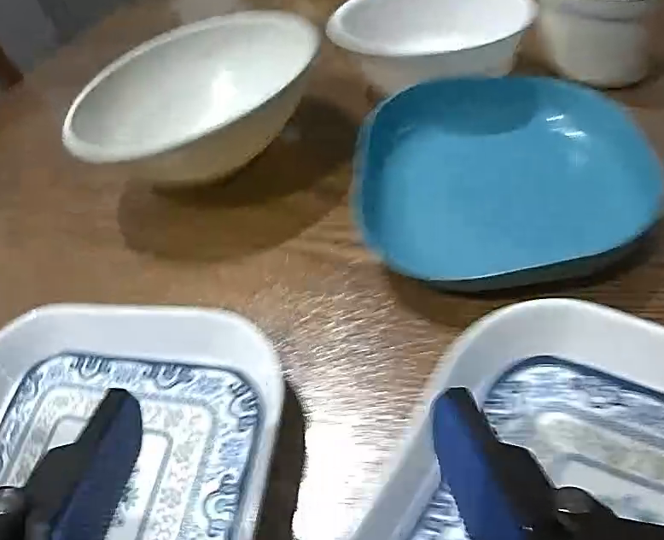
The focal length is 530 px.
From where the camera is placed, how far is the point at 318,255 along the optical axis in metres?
0.23

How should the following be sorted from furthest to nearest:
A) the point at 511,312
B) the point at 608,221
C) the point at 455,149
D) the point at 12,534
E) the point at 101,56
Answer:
the point at 101,56
the point at 455,149
the point at 608,221
the point at 511,312
the point at 12,534

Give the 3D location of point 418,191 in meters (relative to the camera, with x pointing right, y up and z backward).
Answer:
(0.039, 0.035, -0.234)

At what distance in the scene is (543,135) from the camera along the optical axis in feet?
0.80

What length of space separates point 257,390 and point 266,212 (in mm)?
101

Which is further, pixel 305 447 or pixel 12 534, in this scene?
pixel 305 447

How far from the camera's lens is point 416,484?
0.477 ft

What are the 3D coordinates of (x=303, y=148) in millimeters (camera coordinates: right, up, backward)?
(-15, 66, -281)

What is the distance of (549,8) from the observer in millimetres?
248

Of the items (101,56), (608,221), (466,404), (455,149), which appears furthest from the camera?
(101,56)

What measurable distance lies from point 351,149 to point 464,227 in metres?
0.09

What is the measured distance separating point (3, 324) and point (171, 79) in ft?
0.59

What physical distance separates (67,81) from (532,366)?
0.49 m

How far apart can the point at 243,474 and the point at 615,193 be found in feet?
0.61

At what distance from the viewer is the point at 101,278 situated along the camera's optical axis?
0.25 m

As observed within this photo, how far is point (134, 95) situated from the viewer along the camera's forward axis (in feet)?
0.97

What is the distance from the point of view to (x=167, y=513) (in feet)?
0.51

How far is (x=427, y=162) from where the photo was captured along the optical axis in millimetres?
244

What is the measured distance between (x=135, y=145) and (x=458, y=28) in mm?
214

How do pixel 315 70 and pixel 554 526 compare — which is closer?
pixel 554 526

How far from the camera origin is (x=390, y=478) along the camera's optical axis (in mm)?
138

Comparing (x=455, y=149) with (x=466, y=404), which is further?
(x=455, y=149)

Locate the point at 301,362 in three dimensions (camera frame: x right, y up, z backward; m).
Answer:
(-0.011, -0.034, -0.192)
